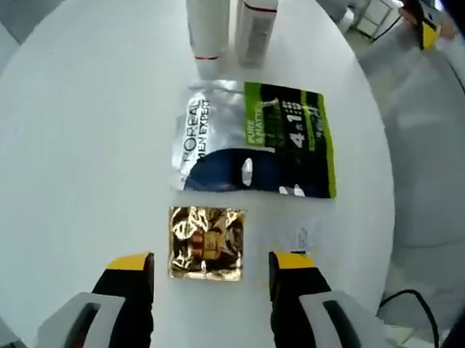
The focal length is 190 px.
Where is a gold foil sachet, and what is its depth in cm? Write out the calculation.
Pixel: (206, 235)
Endpoints: (169, 241), (242, 245)
Span in pixels = √((242 − 169)² + (245 − 241)²) = 73 px
Physical span ≈ 6.1 cm
Distance = focal length × physical span / span in pixels = 190 × 6.1 / 73 = 15.9 cm
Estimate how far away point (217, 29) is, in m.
0.117
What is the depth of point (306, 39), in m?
0.196
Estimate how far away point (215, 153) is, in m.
0.159
